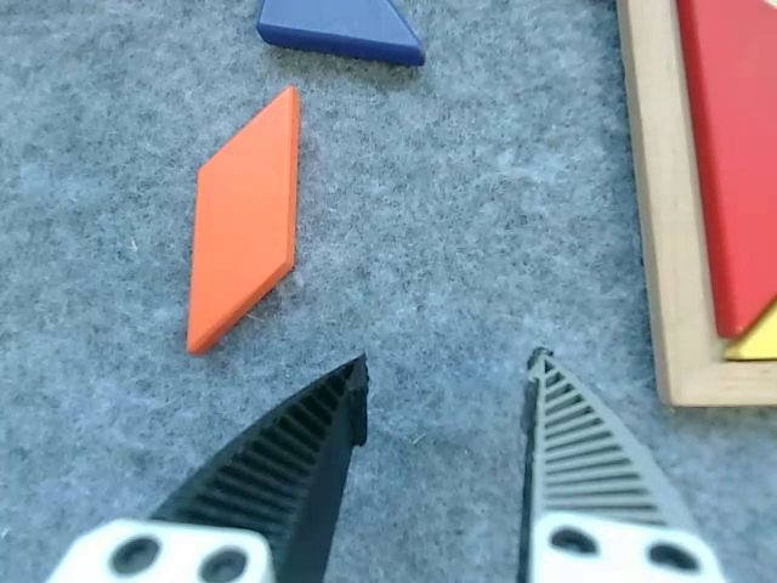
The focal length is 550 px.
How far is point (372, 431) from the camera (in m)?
0.136
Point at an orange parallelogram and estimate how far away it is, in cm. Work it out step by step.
Position in the image: (247, 185)
Opposite edges: (195, 217), (295, 223)
Size in the image = √((295 − 195)² + (223 − 217)²) = 100 px
Actual size ≈ 2.6 cm
Depth = focal length × actual size / size in the image = 550 × 2.6 / 100 = 14.3 cm
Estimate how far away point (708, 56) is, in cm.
13.1
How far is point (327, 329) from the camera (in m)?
0.141
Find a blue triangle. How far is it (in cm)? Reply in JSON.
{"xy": [362, 29], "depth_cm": 14.3}
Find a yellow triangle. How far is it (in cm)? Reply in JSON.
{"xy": [756, 345], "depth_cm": 12.1}
